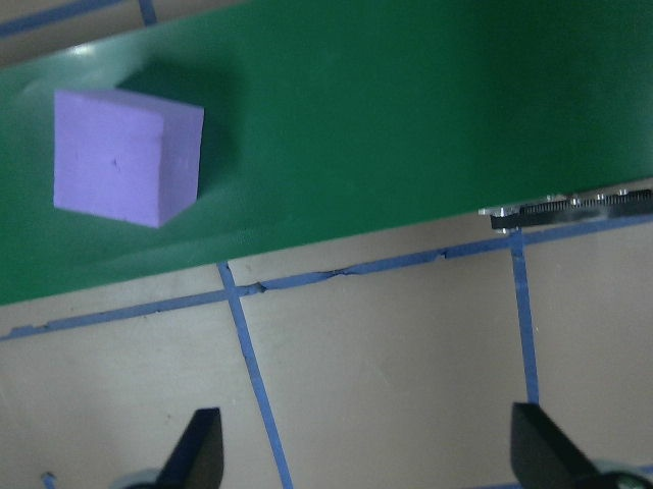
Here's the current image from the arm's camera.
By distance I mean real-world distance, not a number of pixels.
Tell me how far it is between the spot at (584, 422) and the spot at (422, 132).
Answer:
~12.2 inches
How far off is the spot at (344, 55) from whoever took this picture?
Answer:
~11.2 inches
Distance of the spot at (422, 132) from the lens?
Answer:
~11.6 inches
Relative to the camera, is the spot at (584, 422) farther off than the spot at (302, 169)?
Answer:
Yes
Identify whichever of the spot at (225, 128) and the spot at (320, 258) lies farther from the camera.
Answer:
The spot at (320, 258)
From where this photo was taken, how far away is the spot at (160, 307)?
Answer:
~16.3 inches
Distance between the spot at (320, 258) and the spot at (225, 128) please
Answer:
~5.4 inches
